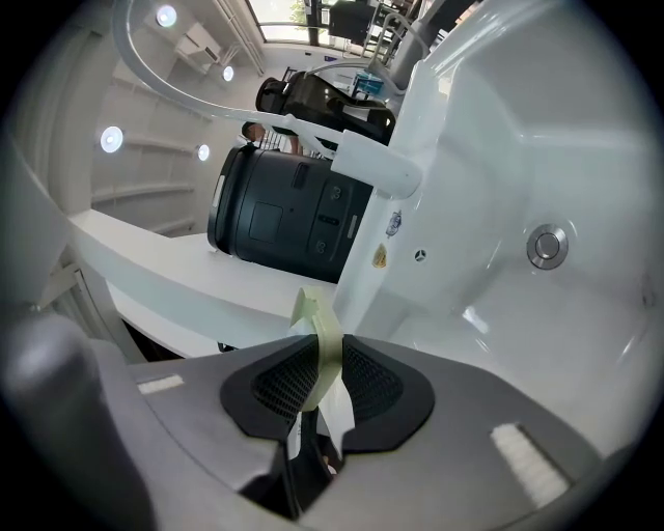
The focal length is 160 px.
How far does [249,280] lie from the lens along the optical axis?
0.48m

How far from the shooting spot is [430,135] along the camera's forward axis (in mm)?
149

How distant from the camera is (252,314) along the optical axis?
1.278ft

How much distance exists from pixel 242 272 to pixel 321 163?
532 millimetres

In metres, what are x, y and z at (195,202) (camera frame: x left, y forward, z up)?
(4.471, 3.960, 1.902)

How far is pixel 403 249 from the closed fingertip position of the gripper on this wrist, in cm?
15.0

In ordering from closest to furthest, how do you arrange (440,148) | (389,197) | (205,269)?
(440,148) → (389,197) → (205,269)

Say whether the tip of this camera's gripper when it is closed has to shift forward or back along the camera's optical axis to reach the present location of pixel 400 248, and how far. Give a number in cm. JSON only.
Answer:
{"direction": "forward", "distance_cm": 9.1}

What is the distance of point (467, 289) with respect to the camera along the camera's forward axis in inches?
7.31

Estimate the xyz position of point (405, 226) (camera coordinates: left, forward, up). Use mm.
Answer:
(-94, 193, 46)

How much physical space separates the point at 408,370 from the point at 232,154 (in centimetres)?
78.5

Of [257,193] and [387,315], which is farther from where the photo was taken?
[257,193]

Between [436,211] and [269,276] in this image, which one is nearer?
[436,211]

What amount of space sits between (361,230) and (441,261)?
14.3cm

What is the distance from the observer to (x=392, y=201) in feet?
0.76

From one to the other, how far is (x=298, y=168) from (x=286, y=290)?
486 mm

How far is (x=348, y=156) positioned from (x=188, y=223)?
20.745ft

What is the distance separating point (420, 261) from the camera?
0.20 metres

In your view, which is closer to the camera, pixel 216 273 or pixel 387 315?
pixel 387 315

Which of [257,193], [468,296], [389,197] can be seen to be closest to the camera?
[468,296]

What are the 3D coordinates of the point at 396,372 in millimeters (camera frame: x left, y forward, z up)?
(-29, 60, -51)

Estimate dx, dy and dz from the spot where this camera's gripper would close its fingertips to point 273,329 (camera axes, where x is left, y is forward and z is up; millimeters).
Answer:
(164, 305, -140)

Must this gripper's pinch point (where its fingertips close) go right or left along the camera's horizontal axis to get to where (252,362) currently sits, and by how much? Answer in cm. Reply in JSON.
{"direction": "left", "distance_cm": 3.1}

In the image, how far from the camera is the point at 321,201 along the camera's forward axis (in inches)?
23.88

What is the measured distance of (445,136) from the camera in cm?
13.5

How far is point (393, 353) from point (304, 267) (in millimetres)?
601

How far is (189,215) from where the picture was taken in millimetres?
4018
